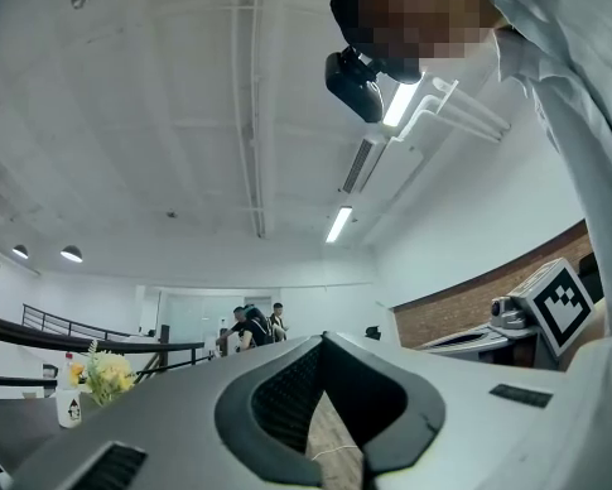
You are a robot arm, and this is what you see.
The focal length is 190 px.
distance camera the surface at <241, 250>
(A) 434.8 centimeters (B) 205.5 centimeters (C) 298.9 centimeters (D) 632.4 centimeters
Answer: A
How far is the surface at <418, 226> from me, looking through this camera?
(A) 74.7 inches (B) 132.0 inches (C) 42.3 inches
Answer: B
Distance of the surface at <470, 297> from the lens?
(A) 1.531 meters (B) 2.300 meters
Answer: B
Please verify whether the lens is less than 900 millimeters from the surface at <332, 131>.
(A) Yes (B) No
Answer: B
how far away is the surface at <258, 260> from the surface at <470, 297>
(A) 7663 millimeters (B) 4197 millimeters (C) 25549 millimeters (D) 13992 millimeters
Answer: B
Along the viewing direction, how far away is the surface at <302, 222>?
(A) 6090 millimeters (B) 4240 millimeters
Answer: B
